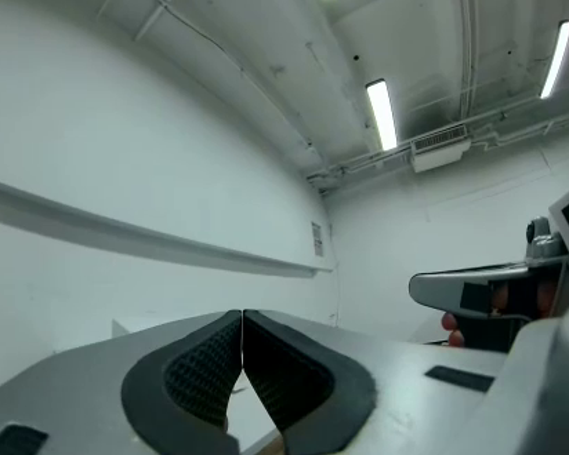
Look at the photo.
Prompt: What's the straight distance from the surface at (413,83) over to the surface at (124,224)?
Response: 344 centimetres

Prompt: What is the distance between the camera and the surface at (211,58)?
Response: 144 centimetres

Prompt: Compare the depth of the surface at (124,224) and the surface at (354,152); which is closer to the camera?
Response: the surface at (124,224)

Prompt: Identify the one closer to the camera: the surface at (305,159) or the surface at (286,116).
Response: the surface at (286,116)

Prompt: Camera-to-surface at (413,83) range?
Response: 223 centimetres

